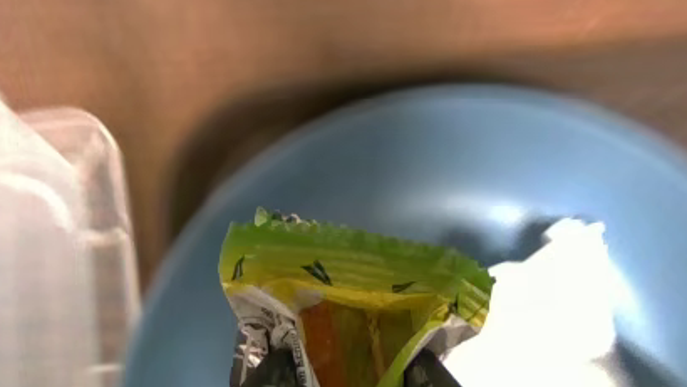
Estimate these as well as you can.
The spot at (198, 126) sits 0.216 metres from the camera.
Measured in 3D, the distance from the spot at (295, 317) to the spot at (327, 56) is 0.157 metres.
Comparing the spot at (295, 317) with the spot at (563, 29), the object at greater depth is the spot at (563, 29).
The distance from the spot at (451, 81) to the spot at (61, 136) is 0.158 metres.
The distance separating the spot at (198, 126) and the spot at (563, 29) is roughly 0.163 metres.
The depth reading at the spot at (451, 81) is 0.227 metres.
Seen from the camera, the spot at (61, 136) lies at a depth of 0.210 metres.
